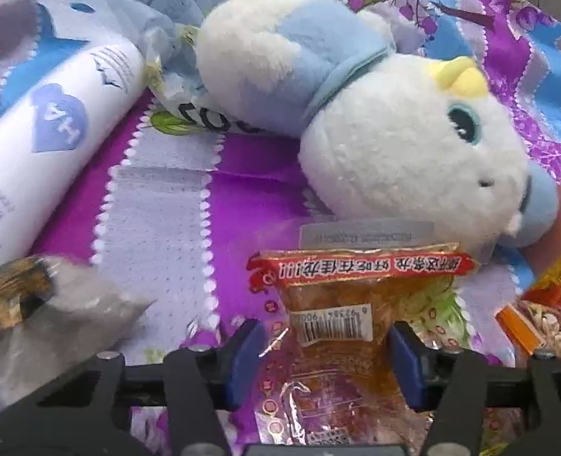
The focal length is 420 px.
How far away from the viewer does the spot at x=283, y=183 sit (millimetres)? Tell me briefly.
In this image, the depth of the spot at x=283, y=183 is roughly 264 millimetres.
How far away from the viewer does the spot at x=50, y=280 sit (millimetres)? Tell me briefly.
In this image, the depth of the spot at x=50, y=280 is roughly 148 millimetres.
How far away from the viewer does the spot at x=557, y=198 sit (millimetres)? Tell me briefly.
In this image, the depth of the spot at x=557, y=198 is roughly 242 millimetres.
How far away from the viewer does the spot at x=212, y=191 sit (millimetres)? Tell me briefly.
In this image, the depth of the spot at x=212, y=191 is roughly 246 millimetres.
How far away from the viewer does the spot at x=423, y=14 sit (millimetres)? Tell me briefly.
In this image, the depth of the spot at x=423, y=14 is roughly 411 millimetres.
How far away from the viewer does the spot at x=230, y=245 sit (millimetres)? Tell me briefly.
In this image, the depth of the spot at x=230, y=245 is roughly 221 millimetres.
